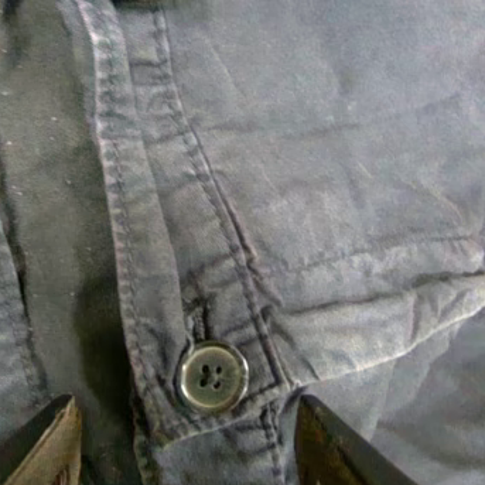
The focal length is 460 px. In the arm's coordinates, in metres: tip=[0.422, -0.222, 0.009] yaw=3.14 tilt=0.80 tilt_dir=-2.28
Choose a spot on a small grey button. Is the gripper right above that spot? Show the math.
Small grey button: pixel (212, 378)
Where the gripper would land: (159, 408)
Offset right in the image ≈ 0.012 m
Offset up in the image ≈ 0.006 m
Image right, in the arm's axes = (cos(yaw), sin(yaw)) = (cos(3.14), sin(3.14)) = (-1.000, 0.002)
Image up, in the arm's axes = (-sin(yaw), cos(yaw)) = (-0.002, -1.000)
Move = offset right × image right + offset up × image up = 0.012 × (-1.000, 0.002) + 0.006 × (-0.002, -1.000) = (-0.012, -0.006) m
Goal = tip + move = (0.422, -0.222) + (-0.012, -0.006) = (0.410, -0.228) m
Length of the move = √((-0.012)² + (-0.006)²) = 0.013 m
Lined up (within 0.02 m)? 0.013 < 0.02, so yes
